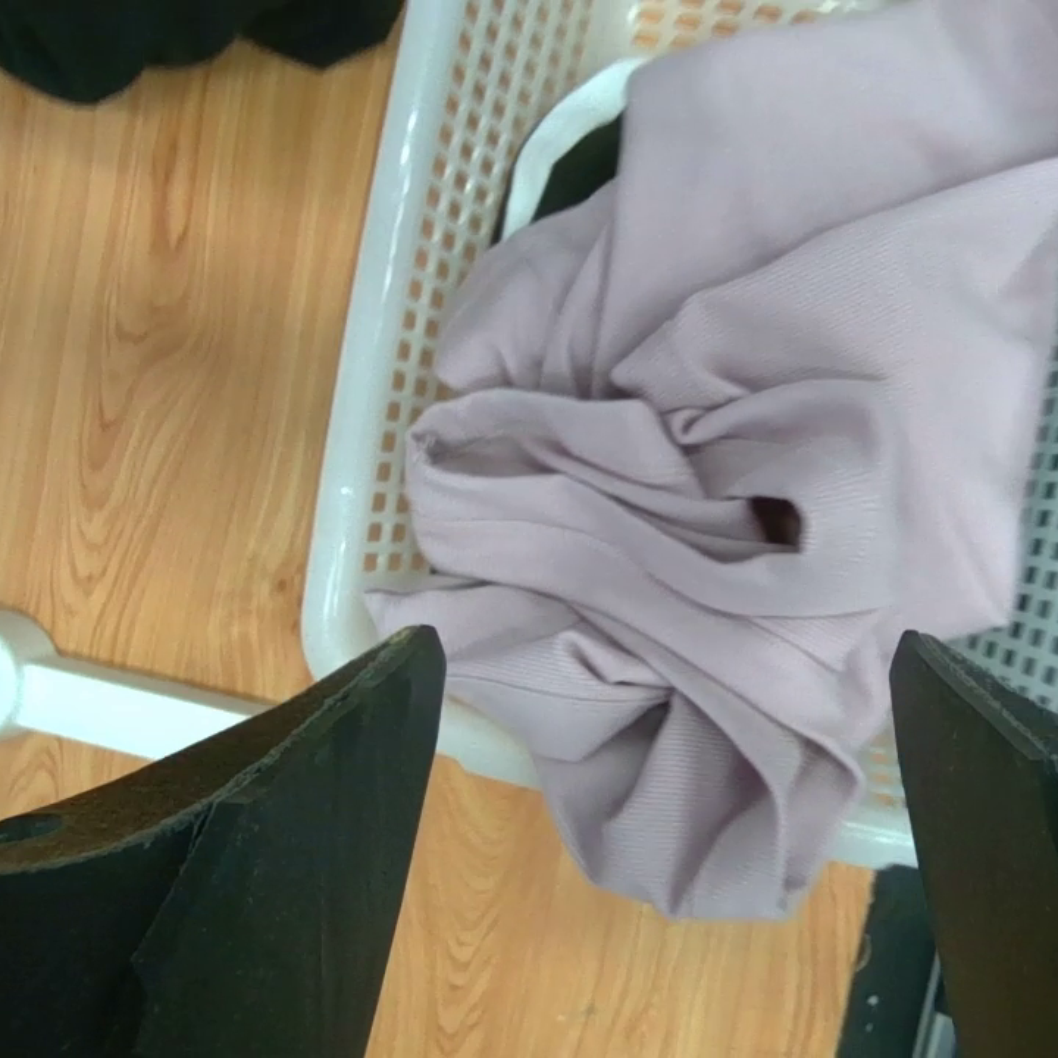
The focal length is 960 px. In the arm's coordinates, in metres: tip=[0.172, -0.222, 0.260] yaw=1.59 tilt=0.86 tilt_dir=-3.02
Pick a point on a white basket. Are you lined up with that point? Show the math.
White basket: pixel (498, 56)
Going straight down, the gripper lands at: (722, 593)
Gap right in the image ≈ -0.086 m
Gap up in the image ≈ 0.188 m
Image right, in the arm's axes = (cos(yaw), sin(yaw)) = (cos(1.59), sin(1.59)) = (-0.019, 1.000)
Image up, in the arm's axes = (-sin(yaw), cos(yaw)) = (-1.000, -0.019)
Move = gap right × image right + gap up × image up = -0.086 × (-0.019, 1.000) + 0.188 × (-1.000, -0.019) = (-0.186, -0.090) m
Goal = tip + move = (0.172, -0.222) + (-0.186, -0.090) = (-0.014, -0.312) m
Distance to move = √((-0.186)² + (-0.090)²) = 0.207 m
Lined up (within 0.02 m)? 0.207 ≥ 0.02, so no
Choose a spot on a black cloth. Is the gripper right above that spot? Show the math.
Black cloth: pixel (74, 46)
Going straight down, the gripper lands at: (722, 593)
Gap right in the image ≈ -0.241 m
Gap up in the image ≈ 0.193 m
Image right, in the arm's axes = (cos(yaw), sin(yaw)) = (cos(1.59), sin(1.59)) = (-0.019, 1.000)
Image up, in the arm's axes = (-sin(yaw), cos(yaw)) = (-1.000, -0.019)
Move = gap right × image right + gap up × image up = -0.241 × (-0.019, 1.000) + 0.193 × (-1.000, -0.019) = (-0.188, -0.245) m
Goal = tip + move = (0.172, -0.222) + (-0.188, -0.245) = (-0.016, -0.467) m
Distance to move = √((-0.188)² + (-0.245)²) = 0.309 m
Lined up (within 0.02 m)? 0.309 ≥ 0.02, so no
